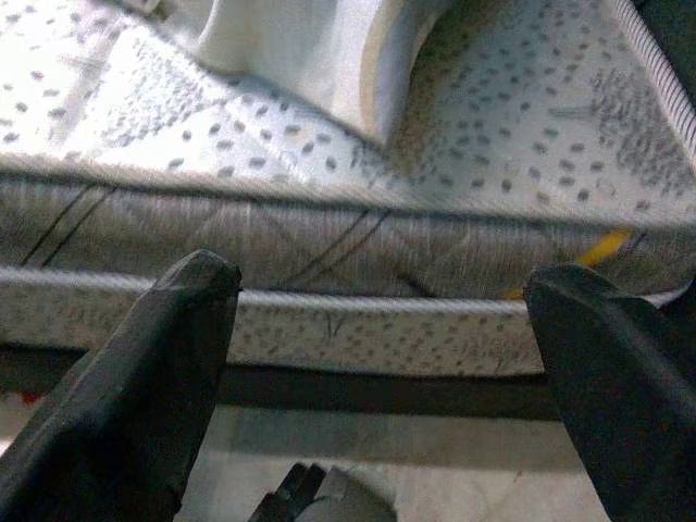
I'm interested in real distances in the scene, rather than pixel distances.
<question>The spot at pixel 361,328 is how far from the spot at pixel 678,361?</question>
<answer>0.227 m</answer>
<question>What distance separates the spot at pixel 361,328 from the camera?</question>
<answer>0.283 m</answer>
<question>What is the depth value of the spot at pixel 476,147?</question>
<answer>0.243 m</answer>
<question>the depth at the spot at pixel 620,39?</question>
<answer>0.311 m</answer>
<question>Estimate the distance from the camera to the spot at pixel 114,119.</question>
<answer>0.234 m</answer>
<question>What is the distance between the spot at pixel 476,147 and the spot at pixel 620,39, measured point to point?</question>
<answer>0.167 m</answer>
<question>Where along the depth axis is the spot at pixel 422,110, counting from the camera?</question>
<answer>0.257 m</answer>
